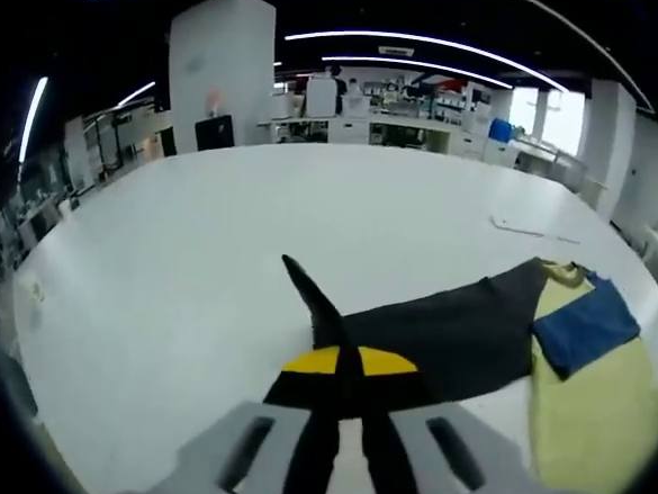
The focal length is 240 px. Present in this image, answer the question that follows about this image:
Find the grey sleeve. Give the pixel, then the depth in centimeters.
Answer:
(448, 333), 20.0 centimeters

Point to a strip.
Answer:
[526, 226]

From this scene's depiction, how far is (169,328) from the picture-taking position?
0.22 metres

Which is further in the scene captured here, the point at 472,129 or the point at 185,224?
the point at 472,129

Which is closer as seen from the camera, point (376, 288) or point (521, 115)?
point (376, 288)

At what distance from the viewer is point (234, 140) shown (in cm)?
220.0

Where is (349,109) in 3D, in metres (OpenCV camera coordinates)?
(0.176, -1.332, 2.031)

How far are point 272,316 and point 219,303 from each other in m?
0.07

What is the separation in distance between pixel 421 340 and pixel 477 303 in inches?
3.74

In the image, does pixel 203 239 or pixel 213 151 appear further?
pixel 213 151

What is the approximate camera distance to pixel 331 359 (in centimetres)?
9.5

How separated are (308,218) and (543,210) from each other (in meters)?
0.64

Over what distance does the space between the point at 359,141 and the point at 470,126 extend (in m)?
1.19

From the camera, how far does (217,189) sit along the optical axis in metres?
0.55

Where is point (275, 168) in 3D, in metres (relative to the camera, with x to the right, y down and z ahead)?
(-0.163, -0.234, 0.672)

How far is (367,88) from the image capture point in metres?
5.21

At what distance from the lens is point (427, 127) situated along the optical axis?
1952mm

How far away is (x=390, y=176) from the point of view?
23.28 inches

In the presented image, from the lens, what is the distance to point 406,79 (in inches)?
192.97
